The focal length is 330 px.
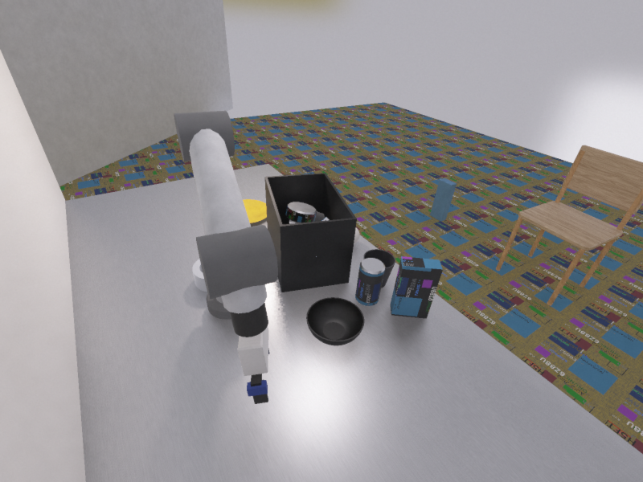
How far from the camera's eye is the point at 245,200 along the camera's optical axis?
1.349m

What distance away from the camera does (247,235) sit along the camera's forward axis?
45.8 cm

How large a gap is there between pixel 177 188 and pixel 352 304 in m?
0.991

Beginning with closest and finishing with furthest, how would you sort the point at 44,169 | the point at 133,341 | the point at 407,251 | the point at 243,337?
the point at 243,337
the point at 133,341
the point at 44,169
the point at 407,251

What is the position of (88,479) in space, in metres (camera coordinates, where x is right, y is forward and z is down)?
(-0.387, 0.554, 0.395)

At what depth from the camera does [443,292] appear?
7.053ft

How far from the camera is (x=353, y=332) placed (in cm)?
81.9

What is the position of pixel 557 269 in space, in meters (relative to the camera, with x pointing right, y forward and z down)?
(1.707, 2.416, 0.206)

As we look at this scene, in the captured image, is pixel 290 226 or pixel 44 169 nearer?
pixel 290 226

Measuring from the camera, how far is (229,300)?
1.569 ft

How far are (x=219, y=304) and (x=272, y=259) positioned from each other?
0.454 metres

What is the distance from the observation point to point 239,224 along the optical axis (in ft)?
1.592

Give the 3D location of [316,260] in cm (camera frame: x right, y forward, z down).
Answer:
(-1.4, 90.8, 5.4)

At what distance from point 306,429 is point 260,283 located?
349mm

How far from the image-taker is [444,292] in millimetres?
2150

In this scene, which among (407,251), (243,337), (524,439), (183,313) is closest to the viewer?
(243,337)

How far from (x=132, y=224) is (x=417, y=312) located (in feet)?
3.302

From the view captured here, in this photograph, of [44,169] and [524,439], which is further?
[44,169]

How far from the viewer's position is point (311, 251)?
0.885 meters

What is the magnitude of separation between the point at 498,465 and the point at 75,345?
0.908 m

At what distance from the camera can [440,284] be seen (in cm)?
221.3

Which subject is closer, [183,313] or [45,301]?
[45,301]

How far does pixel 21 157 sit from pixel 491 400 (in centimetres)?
124.3
